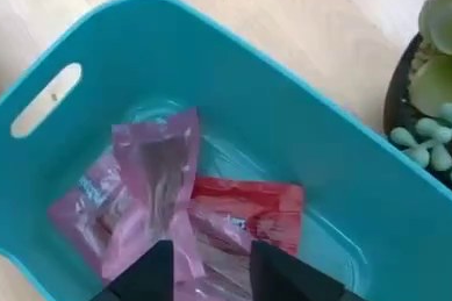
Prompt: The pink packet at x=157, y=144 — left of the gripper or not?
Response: yes

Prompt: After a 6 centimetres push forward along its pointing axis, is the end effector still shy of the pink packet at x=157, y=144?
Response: yes

